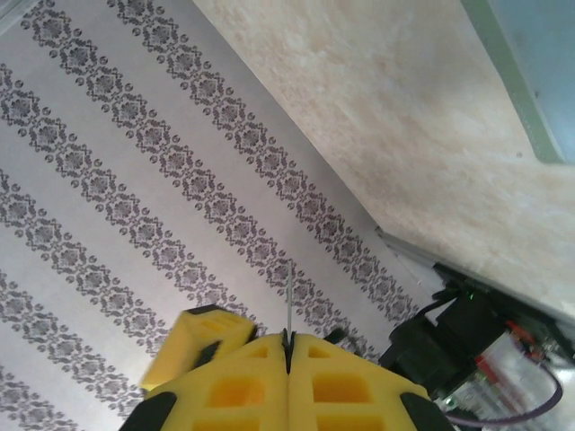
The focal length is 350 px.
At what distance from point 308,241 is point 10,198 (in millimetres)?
553

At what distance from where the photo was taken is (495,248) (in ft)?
1.045

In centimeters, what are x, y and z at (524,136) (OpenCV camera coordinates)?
(12.6, -4.4, 18.7)

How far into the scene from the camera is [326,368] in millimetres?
72

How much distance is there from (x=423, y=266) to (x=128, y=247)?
0.540 meters

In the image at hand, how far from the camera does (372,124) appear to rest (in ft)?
1.121

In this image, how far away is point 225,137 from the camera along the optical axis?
2.190 feet

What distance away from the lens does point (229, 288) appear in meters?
0.709

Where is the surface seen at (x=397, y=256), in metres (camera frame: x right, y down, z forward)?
(0.229, 0.077, 0.737)

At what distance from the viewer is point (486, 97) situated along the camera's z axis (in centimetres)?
18.8

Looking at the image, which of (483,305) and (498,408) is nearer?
(483,305)

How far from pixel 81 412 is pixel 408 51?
0.845m

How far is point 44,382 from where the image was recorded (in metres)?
0.680

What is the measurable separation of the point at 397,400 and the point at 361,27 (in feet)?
0.784

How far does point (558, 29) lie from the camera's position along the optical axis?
121 millimetres

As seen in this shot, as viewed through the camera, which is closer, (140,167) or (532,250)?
(532,250)

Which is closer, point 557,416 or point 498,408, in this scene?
point 557,416
